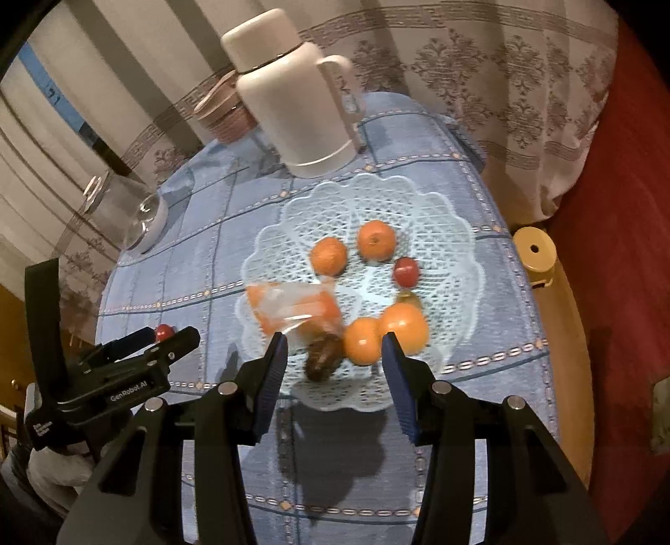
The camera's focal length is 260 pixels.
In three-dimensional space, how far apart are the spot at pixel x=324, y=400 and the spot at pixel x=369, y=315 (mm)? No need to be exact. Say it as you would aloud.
ninety-four millimetres
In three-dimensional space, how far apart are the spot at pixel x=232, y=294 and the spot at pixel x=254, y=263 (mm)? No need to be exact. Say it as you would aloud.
eighty-six millimetres
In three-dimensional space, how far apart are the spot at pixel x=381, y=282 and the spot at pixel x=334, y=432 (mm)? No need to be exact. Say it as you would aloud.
one hundred fifty millimetres
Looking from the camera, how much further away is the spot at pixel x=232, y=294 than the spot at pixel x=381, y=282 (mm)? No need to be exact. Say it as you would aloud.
sixty-five millimetres
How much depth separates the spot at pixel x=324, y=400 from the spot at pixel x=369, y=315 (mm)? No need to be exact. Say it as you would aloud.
sixty-three millimetres
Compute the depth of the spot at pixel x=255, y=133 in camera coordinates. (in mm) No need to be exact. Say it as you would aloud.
three hundred thirty-four millimetres
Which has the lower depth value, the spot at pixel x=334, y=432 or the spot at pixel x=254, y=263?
the spot at pixel x=334, y=432
